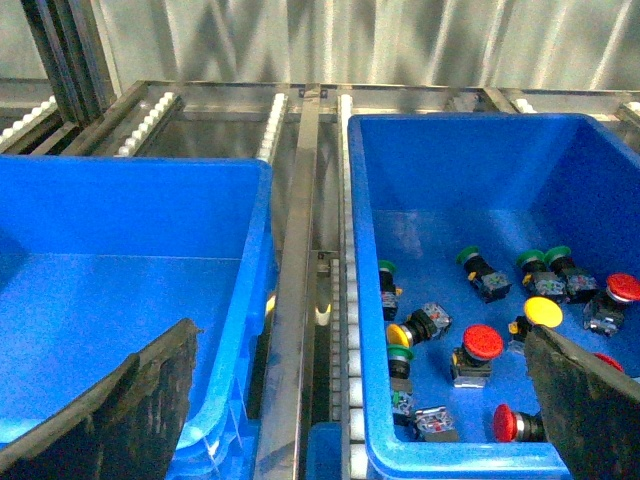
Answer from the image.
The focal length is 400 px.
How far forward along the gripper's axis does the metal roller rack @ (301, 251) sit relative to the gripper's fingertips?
Around 15.4 inches
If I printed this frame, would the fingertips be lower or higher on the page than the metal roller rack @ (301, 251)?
Lower
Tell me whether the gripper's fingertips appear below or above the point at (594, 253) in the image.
Below
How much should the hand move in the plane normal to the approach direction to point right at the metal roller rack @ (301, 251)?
1.3 inches to the left, 8.3 inches down
